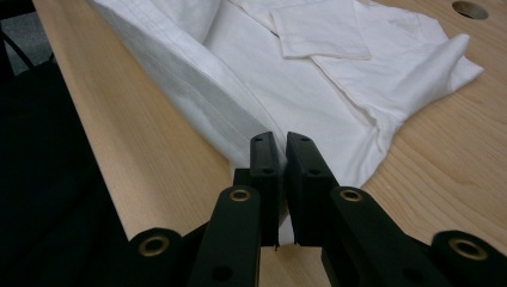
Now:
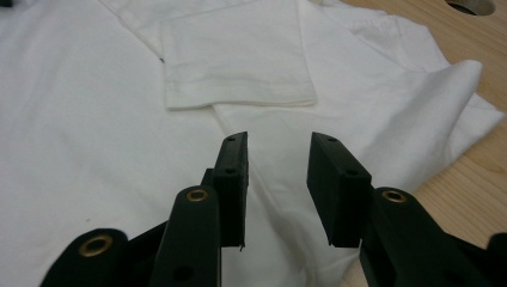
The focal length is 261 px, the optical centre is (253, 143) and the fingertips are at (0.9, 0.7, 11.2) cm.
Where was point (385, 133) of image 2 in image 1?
[412, 73]
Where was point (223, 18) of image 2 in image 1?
[308, 9]
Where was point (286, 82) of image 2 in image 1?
[352, 46]
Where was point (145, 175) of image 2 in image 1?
[278, 87]
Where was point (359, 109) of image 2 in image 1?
[396, 62]
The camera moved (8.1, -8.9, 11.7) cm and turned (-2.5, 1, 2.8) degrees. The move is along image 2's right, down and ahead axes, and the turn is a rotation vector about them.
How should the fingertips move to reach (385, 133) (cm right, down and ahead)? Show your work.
Same point in image 1: (412, 73)
Lens distortion: small
With the camera's turn undone = (412, 73) rotated by (2.5, -1, -2.8) degrees = (404, 54)
Parallax in y = 54 - 133 = -79 px
Pixels from centre = 54 - 143 = -89 px
Depth = (focal length * move down - pixels from centre * move ahead) / parallax = (261 * (-8.9) - (-89) * 11.7) / (-79) = (-2322.9 - (-1041.3)) / (-79) = -1281.6 / (-79) = 16.2 cm
Right of the camera = (x - centre x) * depth / focal length = (385 - 253) * 16.2 / 261 = 8.2 cm
Down from the camera = (y - centre y) * depth / focal length = (133 - 143) * 16.2 / 261 = -0.6 cm
Offset = (right, down, depth) - fingertips = (8.2, -0.6, 16.2) - (0.9, 0.7, 11.2) = (7.3, -1.3, 5.0) cm
Is that point where the fingertips would close? no
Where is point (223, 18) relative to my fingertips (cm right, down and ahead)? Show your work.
Same point in image 1: (308, 9)
Lens distortion: small
With the camera's turn undone = (308, 9) rotated by (2.5, -1, -2.8) degrees = (298, -8)
Parallax in x = 298 - 223 = 75 px
Pixels from centre = 298 - 253 = 45 px
Depth = (focal length * move right - pixels from centre * move ahead) / parallax = (261 * 8.1 - 45 * 11.7) / 75 = (2114.1 - 526.5) / 75 = 1587.6 / 75 = 21.2 cm
Right of the camera = (x - centre x) * depth / focal length = (223 - 253) * 21.2 / 261 = -2.4 cm
Down from the camera = (y - centre y) * depth / focal length = (18 - 143) * 21.2 / 261 = -10.2 cm
Offset = (right, down, depth) - fingertips = (-2.4, -10.2, 21.2) - (0.9, 0.7, 11.2) = (-3.3, -10.9, 10.0) cm
Is that point where the fingertips would close? no
